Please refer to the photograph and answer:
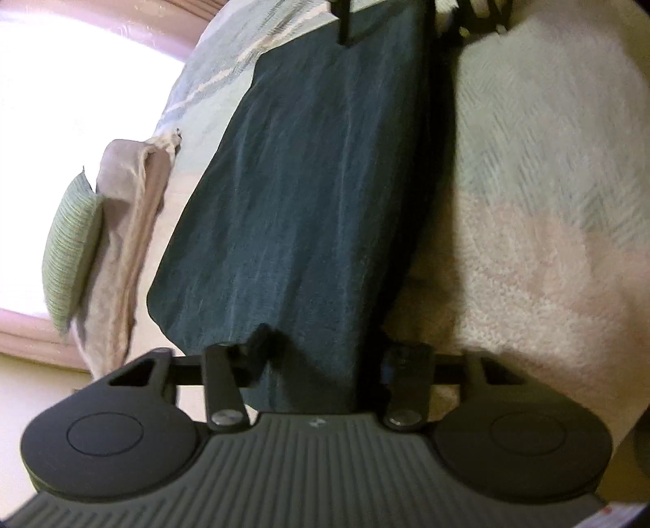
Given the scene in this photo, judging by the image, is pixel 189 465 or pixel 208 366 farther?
pixel 208 366

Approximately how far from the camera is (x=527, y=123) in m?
0.109

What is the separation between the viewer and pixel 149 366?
8.4 centimetres

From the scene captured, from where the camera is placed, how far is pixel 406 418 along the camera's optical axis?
60mm

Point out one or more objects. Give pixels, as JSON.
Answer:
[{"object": "bed", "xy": [549, 211]}]

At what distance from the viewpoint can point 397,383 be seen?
77 mm

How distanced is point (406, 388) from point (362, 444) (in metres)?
0.025

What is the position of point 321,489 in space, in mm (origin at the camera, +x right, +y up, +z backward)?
(-1, -36, -41)

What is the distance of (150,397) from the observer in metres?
0.061

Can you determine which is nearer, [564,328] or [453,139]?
[564,328]

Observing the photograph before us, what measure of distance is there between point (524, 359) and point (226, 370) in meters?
0.112

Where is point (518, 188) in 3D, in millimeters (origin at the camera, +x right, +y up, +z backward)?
(86, 38, -112)

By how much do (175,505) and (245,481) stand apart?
13mm

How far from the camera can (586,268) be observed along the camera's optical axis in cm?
8.6

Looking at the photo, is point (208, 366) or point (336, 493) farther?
point (208, 366)

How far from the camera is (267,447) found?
51mm

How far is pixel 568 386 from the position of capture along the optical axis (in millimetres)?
83
